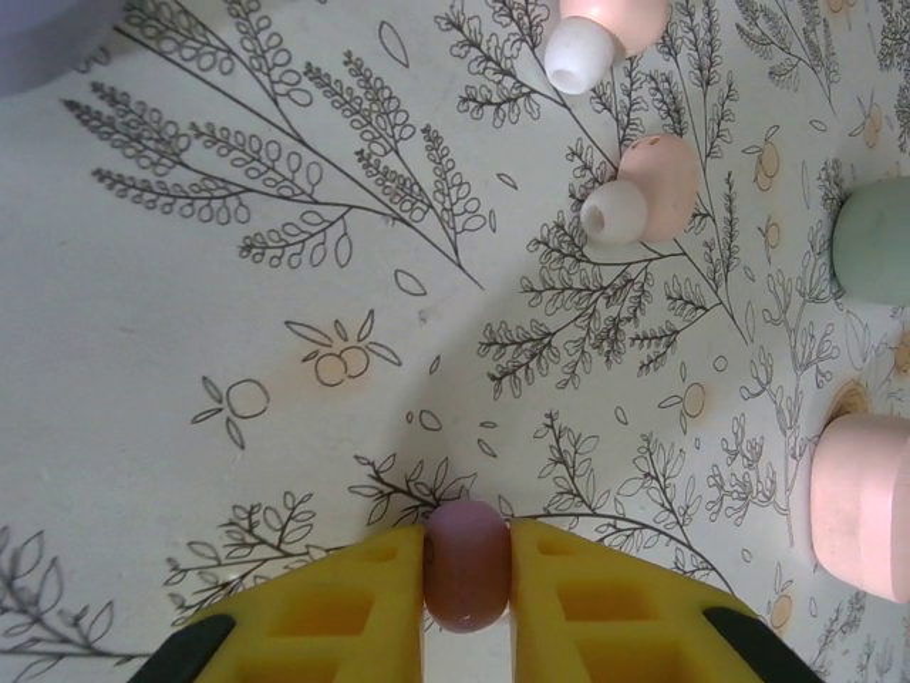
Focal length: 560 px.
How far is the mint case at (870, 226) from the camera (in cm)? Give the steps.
Physical size ≈ 3.6 cm
Edge pixels: (870, 184), (870, 302)
Size in pixels = 302 - 184 = 118 px
Depth = focal length * physical size / size in pixels = 560 * 3.6 / 118 = 17.1 cm
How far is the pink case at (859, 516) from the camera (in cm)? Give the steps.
Physical size ≈ 5.5 cm
Edge pixels: (859, 414), (859, 588)
Size in pixels = 588 - 414 = 174 px
Depth = focal length * physical size / size in pixels = 560 * 5.5 / 174 = 17.7 cm
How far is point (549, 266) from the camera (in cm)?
10.8
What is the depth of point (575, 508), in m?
0.118
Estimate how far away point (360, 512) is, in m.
0.090
